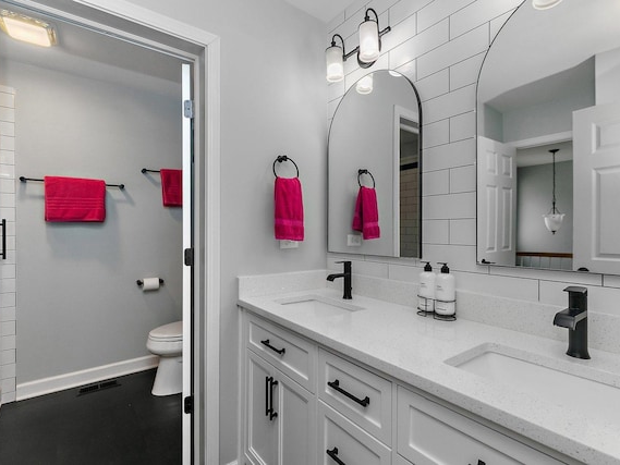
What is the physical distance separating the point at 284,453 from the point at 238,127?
1.47m

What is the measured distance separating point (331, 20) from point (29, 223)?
248 centimetres

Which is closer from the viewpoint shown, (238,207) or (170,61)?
(238,207)

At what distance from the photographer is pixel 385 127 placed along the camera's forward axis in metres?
1.67

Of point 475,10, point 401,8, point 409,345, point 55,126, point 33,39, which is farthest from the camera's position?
point 55,126

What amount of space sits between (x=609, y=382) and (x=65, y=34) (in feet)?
9.75

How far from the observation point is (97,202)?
2.52 m

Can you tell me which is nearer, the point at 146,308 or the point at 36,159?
the point at 36,159

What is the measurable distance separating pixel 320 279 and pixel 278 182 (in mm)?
646

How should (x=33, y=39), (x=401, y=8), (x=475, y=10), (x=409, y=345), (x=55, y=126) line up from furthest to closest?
(x=55, y=126) > (x=33, y=39) > (x=401, y=8) > (x=475, y=10) > (x=409, y=345)

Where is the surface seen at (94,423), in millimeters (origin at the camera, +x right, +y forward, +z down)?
(-1335, 2014, 1179)

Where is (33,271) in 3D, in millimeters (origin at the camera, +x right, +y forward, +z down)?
(-1994, 2342, 282)

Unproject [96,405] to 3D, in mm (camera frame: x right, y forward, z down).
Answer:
(-1457, 2220, 1181)

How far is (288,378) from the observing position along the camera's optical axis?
129 centimetres

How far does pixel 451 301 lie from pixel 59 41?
272cm

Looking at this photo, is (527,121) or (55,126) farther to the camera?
(55,126)

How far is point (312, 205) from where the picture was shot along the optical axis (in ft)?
6.30

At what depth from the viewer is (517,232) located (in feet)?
3.85

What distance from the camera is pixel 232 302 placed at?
1.63 meters

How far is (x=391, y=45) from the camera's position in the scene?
164 centimetres

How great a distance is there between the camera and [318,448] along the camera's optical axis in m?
1.14

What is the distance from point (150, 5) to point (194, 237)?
1.03 m

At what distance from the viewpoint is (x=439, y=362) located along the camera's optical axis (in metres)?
0.86
